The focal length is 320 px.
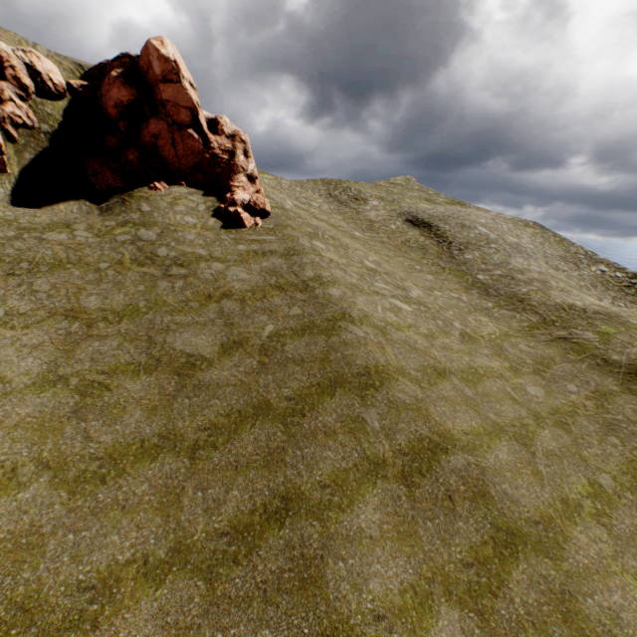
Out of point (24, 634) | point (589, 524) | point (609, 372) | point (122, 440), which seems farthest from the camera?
point (609, 372)

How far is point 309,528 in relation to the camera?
8625mm

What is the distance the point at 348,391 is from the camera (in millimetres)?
12047

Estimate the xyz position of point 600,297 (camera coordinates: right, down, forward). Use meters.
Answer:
(30.81, -2.34, 34.78)

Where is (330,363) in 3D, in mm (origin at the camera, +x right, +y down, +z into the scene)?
(505, 1838, 12930)

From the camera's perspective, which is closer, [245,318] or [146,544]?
[146,544]

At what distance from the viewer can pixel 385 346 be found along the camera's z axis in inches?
571

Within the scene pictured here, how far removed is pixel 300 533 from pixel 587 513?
32.6 ft

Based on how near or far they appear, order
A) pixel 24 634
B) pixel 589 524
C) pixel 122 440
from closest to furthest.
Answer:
pixel 24 634 → pixel 122 440 → pixel 589 524

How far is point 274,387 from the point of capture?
11898 millimetres

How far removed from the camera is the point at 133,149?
67.2ft

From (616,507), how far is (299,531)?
1154 centimetres

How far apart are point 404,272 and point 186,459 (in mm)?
21761

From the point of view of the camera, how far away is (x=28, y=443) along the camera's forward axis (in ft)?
29.7

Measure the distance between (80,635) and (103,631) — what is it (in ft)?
1.38

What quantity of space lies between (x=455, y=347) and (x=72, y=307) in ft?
59.6

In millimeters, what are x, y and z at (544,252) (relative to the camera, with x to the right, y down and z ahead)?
(28126, -8222, 39562)

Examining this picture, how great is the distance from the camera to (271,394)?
1166 cm

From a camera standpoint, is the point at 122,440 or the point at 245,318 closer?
the point at 122,440

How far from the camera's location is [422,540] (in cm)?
902

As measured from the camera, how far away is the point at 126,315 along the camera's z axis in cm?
1337

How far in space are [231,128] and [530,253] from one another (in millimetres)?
33979

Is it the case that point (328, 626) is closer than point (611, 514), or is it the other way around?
point (328, 626)
